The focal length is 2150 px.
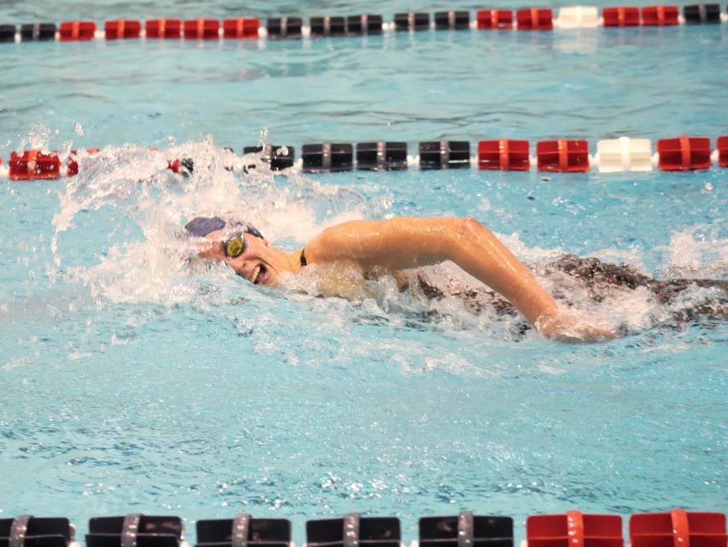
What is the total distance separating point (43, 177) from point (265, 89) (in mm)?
2974

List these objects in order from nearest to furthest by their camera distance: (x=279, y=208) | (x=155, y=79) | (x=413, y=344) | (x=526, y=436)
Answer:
(x=526, y=436), (x=413, y=344), (x=279, y=208), (x=155, y=79)

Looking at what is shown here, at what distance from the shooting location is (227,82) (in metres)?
14.4

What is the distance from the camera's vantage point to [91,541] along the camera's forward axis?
5.19 metres

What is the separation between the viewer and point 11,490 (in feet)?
19.7

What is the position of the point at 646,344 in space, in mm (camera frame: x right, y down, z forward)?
(929, 234, 7081)

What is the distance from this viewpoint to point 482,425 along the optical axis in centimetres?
643

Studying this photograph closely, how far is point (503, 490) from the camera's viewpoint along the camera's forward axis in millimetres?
5791

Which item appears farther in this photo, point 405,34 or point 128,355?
point 405,34

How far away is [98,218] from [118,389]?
136 inches

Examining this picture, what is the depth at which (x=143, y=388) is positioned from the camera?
717 cm

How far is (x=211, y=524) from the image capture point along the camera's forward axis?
515 cm

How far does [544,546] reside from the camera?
16.7 feet

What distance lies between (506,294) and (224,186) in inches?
118

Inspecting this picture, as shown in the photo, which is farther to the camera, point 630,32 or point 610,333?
point 630,32

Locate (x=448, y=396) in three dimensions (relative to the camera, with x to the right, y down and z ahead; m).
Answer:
(0.26, 0.39, 6.76)

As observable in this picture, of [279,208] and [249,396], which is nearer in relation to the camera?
[249,396]

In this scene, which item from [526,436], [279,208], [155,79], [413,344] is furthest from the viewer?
[155,79]

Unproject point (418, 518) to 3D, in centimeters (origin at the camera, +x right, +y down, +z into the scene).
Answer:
(14, 61, 540)

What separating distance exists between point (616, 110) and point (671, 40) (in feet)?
9.11

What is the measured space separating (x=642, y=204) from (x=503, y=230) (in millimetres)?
798

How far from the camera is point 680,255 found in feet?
29.5

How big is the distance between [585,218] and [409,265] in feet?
9.50
